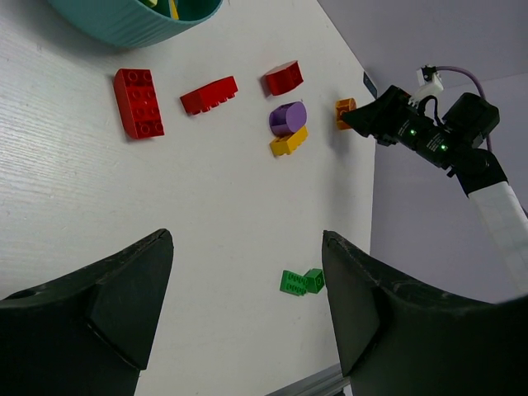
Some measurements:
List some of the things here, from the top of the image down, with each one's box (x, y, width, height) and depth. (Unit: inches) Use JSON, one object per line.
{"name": "teal bowl", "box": [48, 0, 174, 48], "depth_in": 9.5}
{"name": "red toy brick", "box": [265, 61, 39, 35], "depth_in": 18.3}
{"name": "red toy brick", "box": [114, 68, 50, 71], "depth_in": 11.7}
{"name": "red toy brick", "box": [181, 76, 57, 39], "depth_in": 14.0}
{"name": "purple cylinder block", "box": [269, 101, 38, 36], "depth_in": 18.8}
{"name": "yellow toy brick", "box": [270, 125, 39, 31], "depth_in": 18.9}
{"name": "green toy brick", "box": [304, 269, 21, 25], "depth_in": 22.0}
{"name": "green toy brick", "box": [280, 270, 28, 26], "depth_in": 20.7}

